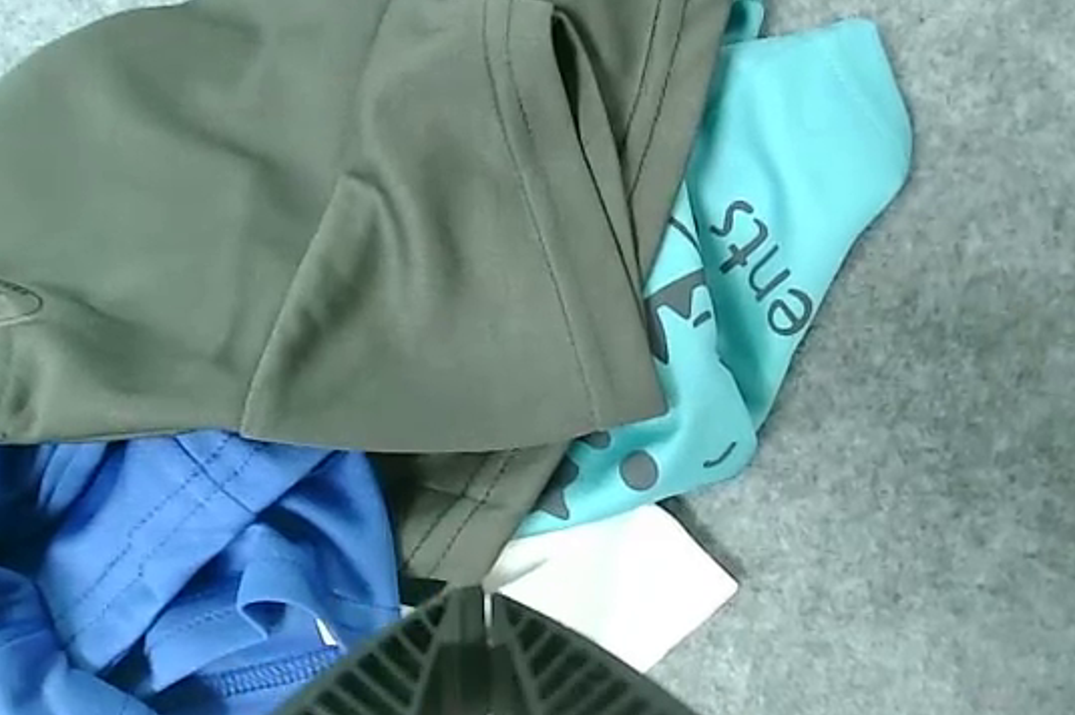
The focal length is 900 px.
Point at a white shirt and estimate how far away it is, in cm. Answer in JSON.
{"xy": [611, 579], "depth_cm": 24.9}
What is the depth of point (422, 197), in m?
0.234
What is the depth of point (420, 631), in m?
0.121
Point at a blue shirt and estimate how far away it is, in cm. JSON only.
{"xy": [121, 579], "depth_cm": 22.0}
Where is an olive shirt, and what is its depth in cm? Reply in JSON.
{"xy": [302, 215], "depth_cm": 24.1}
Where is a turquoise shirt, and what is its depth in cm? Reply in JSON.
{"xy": [782, 256], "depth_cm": 25.0}
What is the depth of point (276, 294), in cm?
22.7
